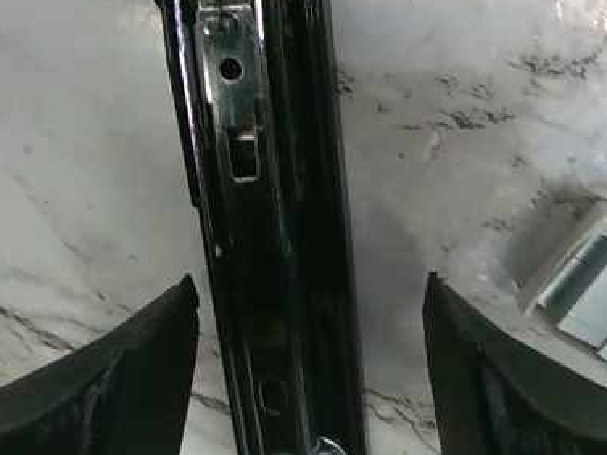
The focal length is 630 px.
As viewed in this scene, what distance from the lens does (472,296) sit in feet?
0.509

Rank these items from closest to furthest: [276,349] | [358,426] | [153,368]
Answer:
[153,368] < [276,349] < [358,426]

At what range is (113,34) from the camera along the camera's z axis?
0.140m

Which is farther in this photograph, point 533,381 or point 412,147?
point 412,147

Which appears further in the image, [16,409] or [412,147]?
[412,147]

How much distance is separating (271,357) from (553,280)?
0.067 meters

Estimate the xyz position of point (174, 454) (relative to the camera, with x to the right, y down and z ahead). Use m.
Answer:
(-0.026, 0.045, 0.128)

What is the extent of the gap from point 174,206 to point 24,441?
0.296 ft

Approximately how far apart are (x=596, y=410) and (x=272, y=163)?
69 mm

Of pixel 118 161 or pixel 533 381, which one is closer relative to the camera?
pixel 533 381

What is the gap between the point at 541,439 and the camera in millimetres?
65

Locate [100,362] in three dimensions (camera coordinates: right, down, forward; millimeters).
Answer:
(-31, 21, 100)

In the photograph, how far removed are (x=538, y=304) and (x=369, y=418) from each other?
0.058m

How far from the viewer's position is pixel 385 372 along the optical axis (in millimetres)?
167

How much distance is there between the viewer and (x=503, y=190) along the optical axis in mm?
143

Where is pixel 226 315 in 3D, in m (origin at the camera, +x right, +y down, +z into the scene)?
(-0.016, 0.018, 0.132)

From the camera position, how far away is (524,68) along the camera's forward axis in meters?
0.131

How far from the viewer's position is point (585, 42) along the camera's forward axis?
0.128 meters

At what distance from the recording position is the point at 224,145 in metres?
0.118

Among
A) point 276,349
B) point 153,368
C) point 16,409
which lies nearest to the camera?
point 16,409

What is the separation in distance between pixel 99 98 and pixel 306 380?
7.9 cm

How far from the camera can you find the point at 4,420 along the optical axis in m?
0.077

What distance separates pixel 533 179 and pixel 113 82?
9.8cm
